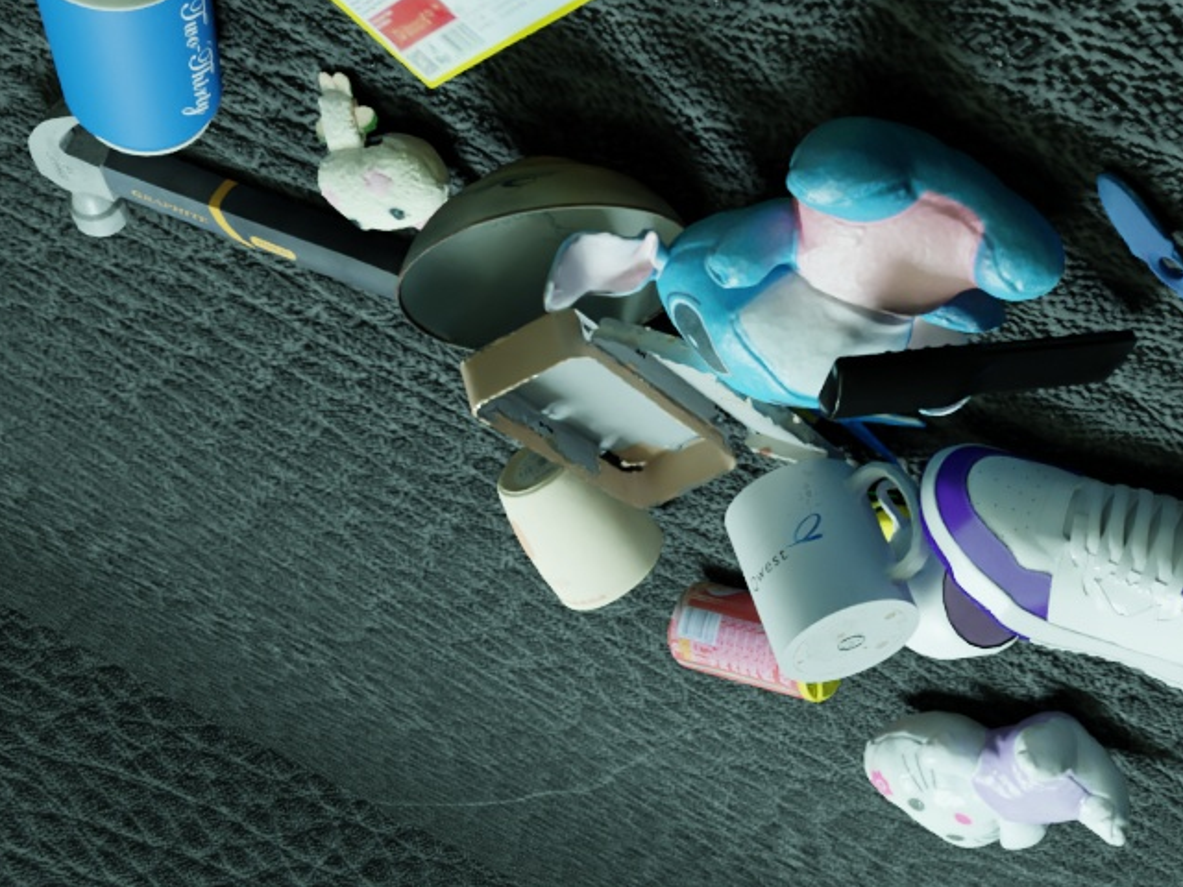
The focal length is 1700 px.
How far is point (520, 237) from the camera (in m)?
0.83
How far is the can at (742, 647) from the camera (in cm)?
125.6
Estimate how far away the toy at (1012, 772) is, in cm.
127.2
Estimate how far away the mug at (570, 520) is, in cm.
118.2
